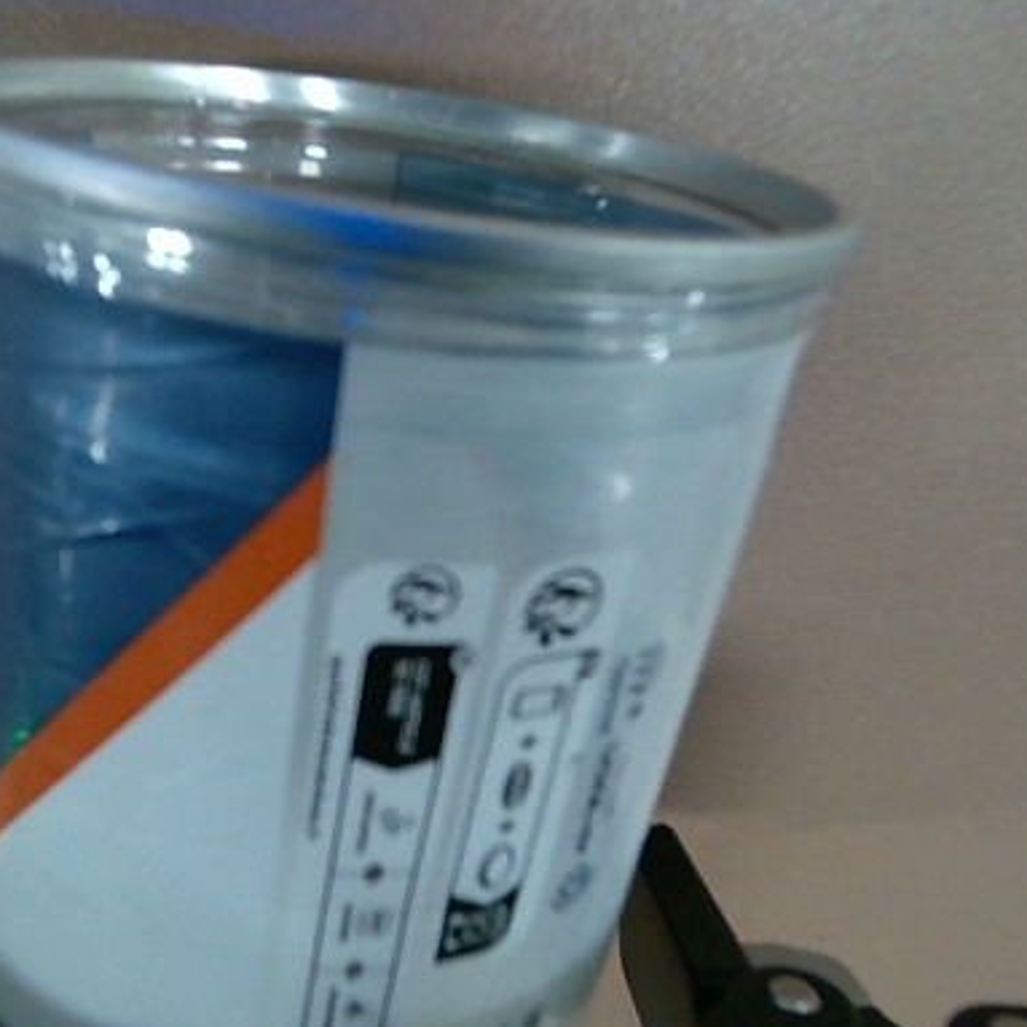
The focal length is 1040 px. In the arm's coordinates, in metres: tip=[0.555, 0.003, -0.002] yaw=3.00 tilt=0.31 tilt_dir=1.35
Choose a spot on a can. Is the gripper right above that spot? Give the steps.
Can: pixel (357, 403)
Spot straight below the gripper: (316, 845)
Error right in the image ≈ 0.010 m
Error up in the image ≈ 0.092 m
Image right, in the arm's axes = (cos(yaw), sin(yaw)) = (cos(3.00), sin(3.00)) = (-0.990, 0.141)
Image up, in the arm's axes = (-sin(yaw), cos(yaw)) = (-0.141, -0.990)
Move = error right * image right + error up * image up = 0.010 * (-0.990, 0.141) + 0.092 * (-0.141, -0.990) = (-0.023, -0.090) m
Goal = tip + move = (0.555, 0.003) + (-0.023, -0.090) = (0.532, -0.087) m
Distance to move = sqrt((-0.023)^2 + (-0.090)^2) = 0.093 m
Lined up (within 0.02 m)? 0.093 >= 0.02, so no
